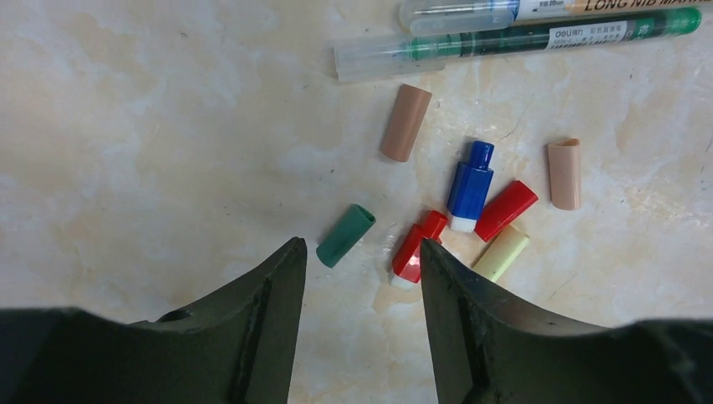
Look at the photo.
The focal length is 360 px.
Depth reading at the blue cap seen at (473, 174)? Answer: 153 millimetres.
So if I just push forward from here, do I pass within 21 millimetres of the blue cap seen at (473, 174)? Answer: Nope.
